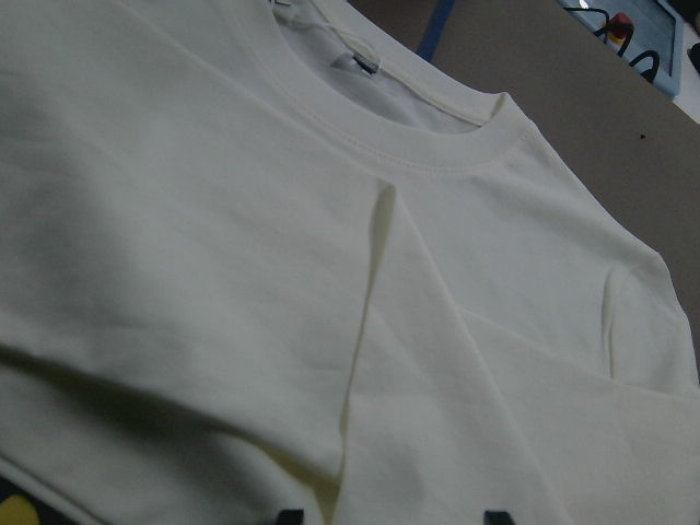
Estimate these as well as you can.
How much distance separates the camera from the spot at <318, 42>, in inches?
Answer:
The depth is 10.0 in.
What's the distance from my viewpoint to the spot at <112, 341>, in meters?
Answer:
I'd estimate 0.153 m.
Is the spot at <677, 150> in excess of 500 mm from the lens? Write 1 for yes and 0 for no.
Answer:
0
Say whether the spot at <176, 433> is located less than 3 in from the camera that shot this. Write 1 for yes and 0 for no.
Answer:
0
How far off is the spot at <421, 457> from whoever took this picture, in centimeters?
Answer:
19.4 cm, roughly.
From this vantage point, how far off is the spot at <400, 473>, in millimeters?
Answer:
Around 187 mm.
